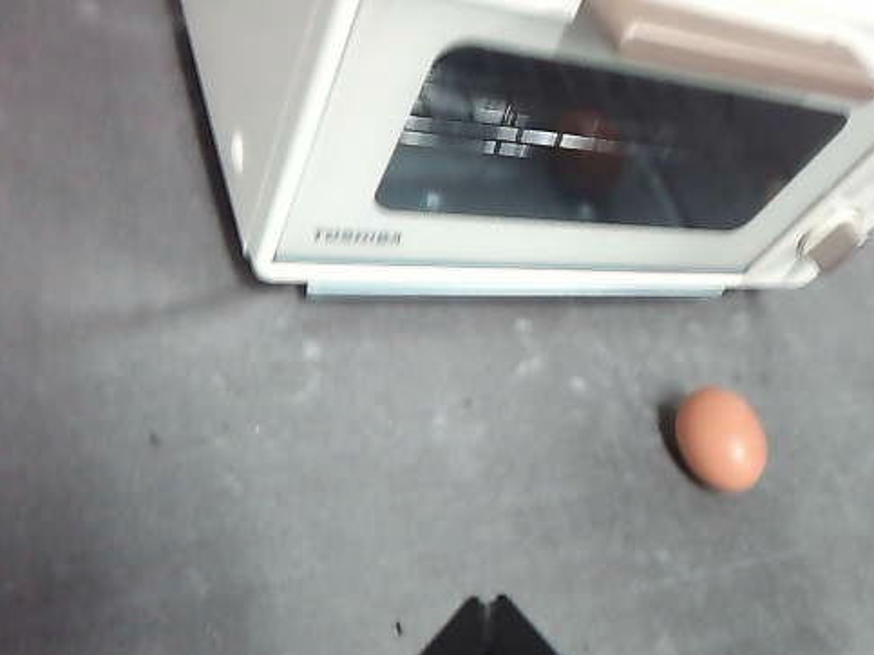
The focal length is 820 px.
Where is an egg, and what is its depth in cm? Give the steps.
Position in the image: (719, 433)
Edge pixels: (697, 391), (746, 489)
Span in the image = sqrt((746 - 697)^2 + (489 - 391)^2) = 110 px
True span: about 5.9 cm
Distance from the camera = focal length * true span / span in the image = 820 * 5.9 / 110 = 44.0 cm
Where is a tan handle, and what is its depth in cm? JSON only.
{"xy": [670, 35], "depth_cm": 27.2}
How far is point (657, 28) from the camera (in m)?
0.270
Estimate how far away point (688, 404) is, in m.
0.448
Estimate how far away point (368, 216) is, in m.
0.349
